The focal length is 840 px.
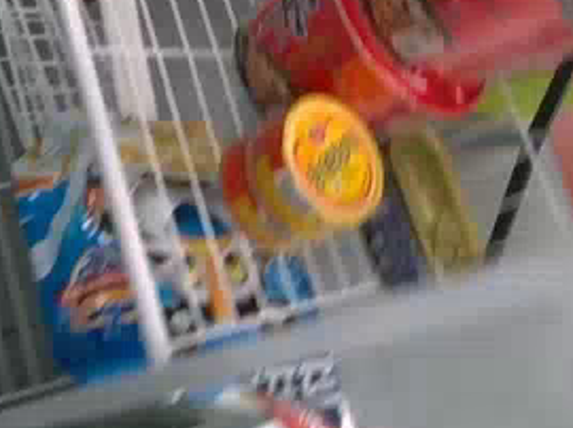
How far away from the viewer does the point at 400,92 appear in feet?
1.52

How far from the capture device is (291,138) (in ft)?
1.49

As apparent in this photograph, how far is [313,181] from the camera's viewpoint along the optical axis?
458 mm

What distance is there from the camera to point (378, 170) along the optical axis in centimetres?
49.1

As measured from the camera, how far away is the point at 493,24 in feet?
1.35

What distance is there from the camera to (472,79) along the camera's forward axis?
0.48 meters
